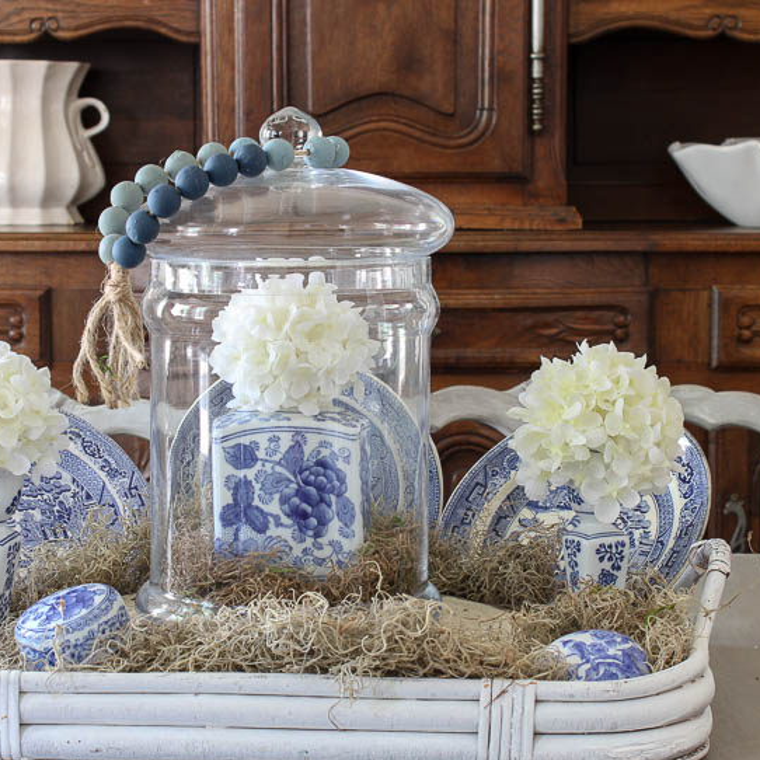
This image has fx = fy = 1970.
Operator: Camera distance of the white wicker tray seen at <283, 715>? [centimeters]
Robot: 145.8 centimeters.
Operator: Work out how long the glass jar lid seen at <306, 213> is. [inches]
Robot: 9.9 inches.
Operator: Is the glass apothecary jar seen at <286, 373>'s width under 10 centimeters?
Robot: No.
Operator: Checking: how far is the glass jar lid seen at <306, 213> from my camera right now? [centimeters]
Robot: 170.1 centimeters.
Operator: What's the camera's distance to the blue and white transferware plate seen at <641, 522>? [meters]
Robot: 1.808 meters.
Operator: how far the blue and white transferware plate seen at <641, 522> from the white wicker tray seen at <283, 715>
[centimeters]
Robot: 49.0 centimeters.
